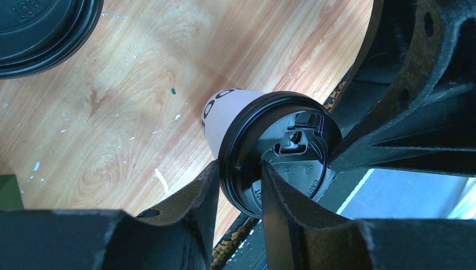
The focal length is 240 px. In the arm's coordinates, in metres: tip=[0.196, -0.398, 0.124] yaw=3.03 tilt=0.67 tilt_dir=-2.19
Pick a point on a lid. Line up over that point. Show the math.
Lid: at (46, 26)
Where the gripper would land: (240, 165)
Gap right in the picture ≈ -0.082 m
Gap up in the picture ≈ 0.073 m
Picture right, in the arm's axes = (cos(yaw), sin(yaw)) = (cos(3.03), sin(3.03)) = (-0.994, 0.111)
Picture up, in the arm's axes = (-sin(yaw), cos(yaw)) = (-0.111, -0.994)
Move = gap right × picture right + gap up × picture up = -0.082 × (-0.994, 0.111) + 0.073 × (-0.111, -0.994) = (0.073, -0.082) m
Target = tip + move = (0.196, -0.398) + (0.073, -0.082) = (0.269, -0.480) m
Length of the move = √(0.073² + (-0.082)²) = 0.110 m
Lined up before the move (within 0.02 m)? 0.110 ≥ 0.02, so no
